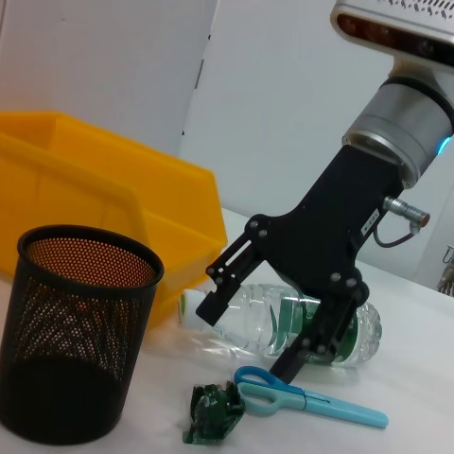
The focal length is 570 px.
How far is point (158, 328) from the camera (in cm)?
49.0
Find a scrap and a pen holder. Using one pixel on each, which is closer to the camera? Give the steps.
Scrap: at (216, 414), depth ≈ 36.4 cm
Pen holder: at (74, 351), depth ≈ 31.7 cm
Comparison: 31.7 < 36.4
Closer to the camera: pen holder
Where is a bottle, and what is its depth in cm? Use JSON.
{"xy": [253, 317], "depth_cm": 47.3}
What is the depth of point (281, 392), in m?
0.44
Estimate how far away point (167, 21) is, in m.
0.73
